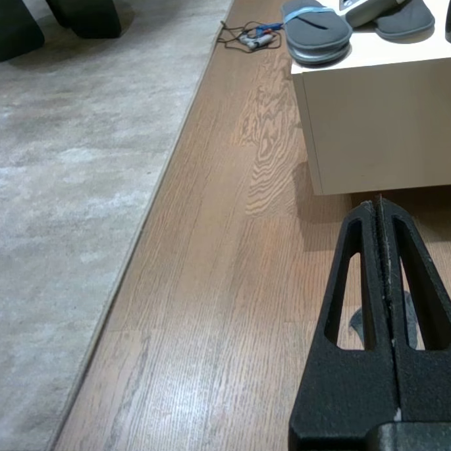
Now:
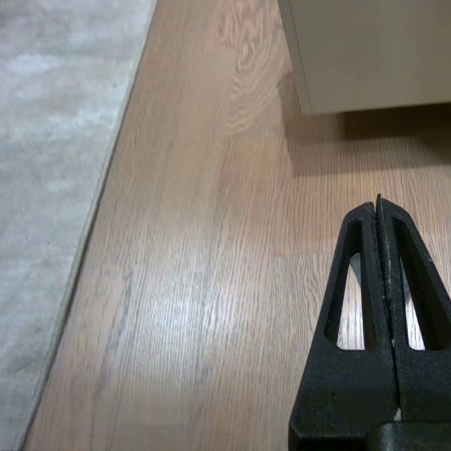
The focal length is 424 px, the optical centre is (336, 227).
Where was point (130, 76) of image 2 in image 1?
[163, 165]
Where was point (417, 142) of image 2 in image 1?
[417, 221]
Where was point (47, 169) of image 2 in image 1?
[82, 243]
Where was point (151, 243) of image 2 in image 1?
[170, 310]
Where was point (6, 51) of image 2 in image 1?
[58, 145]
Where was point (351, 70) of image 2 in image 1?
[357, 157]
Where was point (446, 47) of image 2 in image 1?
[438, 139]
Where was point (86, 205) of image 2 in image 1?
[113, 275]
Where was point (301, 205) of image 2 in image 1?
[310, 276]
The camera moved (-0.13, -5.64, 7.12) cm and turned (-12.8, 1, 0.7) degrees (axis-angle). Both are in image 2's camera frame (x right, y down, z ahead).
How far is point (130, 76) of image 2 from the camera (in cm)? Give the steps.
Match in image 1: (163, 165)
Lens distortion: small
Corrected for the turn = (163, 165) rotated by (12.8, -1, -0.7) degrees = (142, 65)
Disparity in x = 142 - 130 = 12 px
Pixels from centre = 142 - 336 = -194 px
Depth = (focal length * move right - pixels from centre * move ahead) / disparity = (424 * (-0.13) - (-194) * 7.12) / 12 = (-55.12 - (-1381.28)) / 12 = 1326.16 / 12 = 110.5 cm
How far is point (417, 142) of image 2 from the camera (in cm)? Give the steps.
Match in image 1: (417, 221)
Lens distortion: small
Corrected for the turn = (417, 221) rotated by (12.8, -1, -0.7) degrees = (411, 124)
Disparity in y = 124 - 142 = -18 px
Pixels from centre = 124 - 227 = -103 px
Depth = (focal length * move down - pixels from centre * move ahead) / disparity = (424 * (-5.64) - (-103) * 7.12) / (-18) = (-2391.36 - (-733.36)) / (-18) = -1658 / (-18) = 92.1 cm
